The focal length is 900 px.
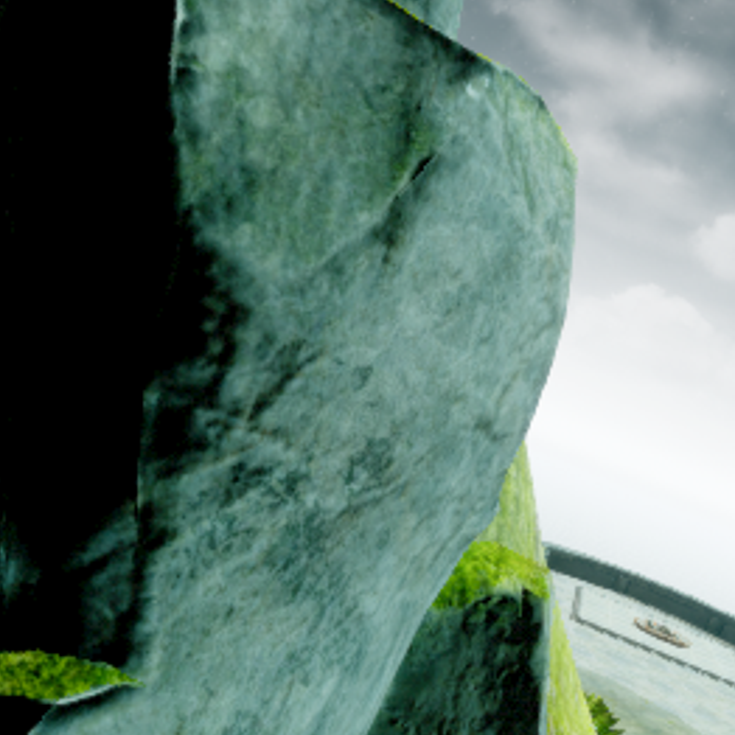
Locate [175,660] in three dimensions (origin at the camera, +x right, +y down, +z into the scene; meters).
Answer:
(-0.44, 0.71, 2.21)

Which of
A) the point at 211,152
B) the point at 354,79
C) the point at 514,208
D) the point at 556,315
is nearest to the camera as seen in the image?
the point at 211,152

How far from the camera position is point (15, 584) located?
2073 mm

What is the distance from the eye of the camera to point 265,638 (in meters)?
2.46

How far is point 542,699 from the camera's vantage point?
144 inches

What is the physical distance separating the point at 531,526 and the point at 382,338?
4.78 meters

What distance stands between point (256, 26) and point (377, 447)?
43.5 inches

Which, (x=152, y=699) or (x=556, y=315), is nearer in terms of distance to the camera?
(x=152, y=699)

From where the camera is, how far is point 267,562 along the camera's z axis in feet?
7.84

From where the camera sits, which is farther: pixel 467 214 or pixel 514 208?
pixel 514 208

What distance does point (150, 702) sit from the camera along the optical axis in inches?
85.4

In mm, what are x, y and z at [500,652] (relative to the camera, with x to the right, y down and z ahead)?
(569, 1191, 3627)

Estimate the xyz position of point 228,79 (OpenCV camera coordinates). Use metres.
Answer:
(-0.28, -0.63, 2.14)

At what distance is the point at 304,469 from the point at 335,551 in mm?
327

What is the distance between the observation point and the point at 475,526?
11.3 ft

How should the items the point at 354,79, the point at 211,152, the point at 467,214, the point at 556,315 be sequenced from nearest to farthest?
the point at 211,152 → the point at 354,79 → the point at 467,214 → the point at 556,315

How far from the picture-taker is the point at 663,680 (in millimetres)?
21281

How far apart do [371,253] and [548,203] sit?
89cm

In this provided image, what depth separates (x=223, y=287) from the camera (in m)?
2.11

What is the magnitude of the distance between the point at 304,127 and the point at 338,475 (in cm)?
90

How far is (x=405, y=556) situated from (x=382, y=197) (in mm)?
1174

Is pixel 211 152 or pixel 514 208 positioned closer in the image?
pixel 211 152

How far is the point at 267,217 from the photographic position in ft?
7.17
